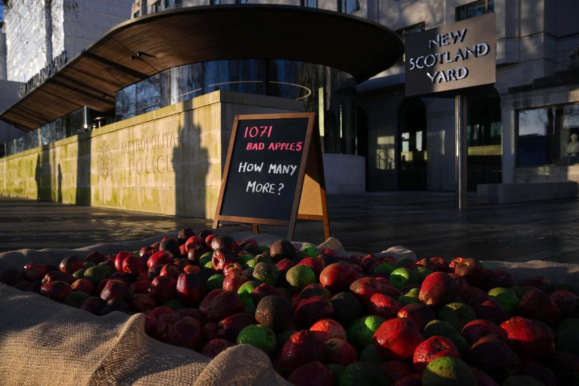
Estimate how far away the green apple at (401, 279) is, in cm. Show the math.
Endpoints: (388, 279), (417, 279)
Actual size ≈ 14.7 cm
Apparent size = 417 − 388 = 29 px
Focal length ≈ 450 px
Distance from the camera = focal length × actual size ÷ apparent size = 450 × 14.7 ÷ 29 = 228.1 cm
